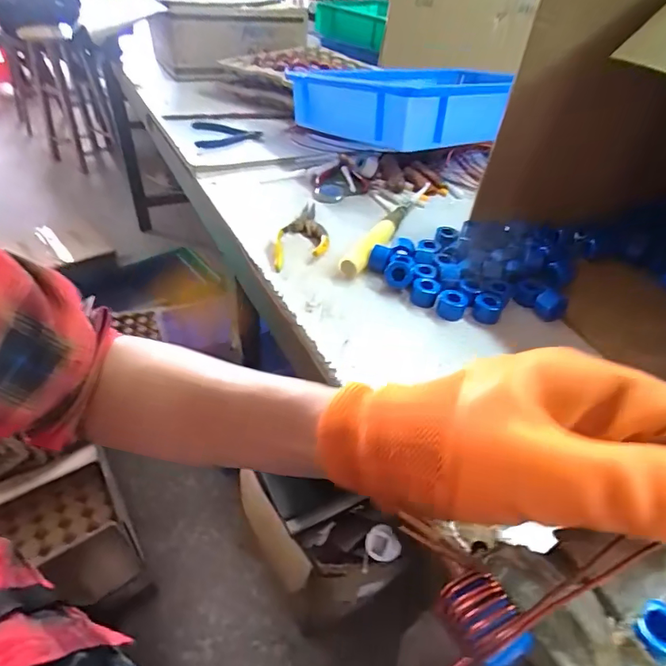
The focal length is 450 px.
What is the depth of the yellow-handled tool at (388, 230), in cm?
54.6
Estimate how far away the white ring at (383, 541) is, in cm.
65.7
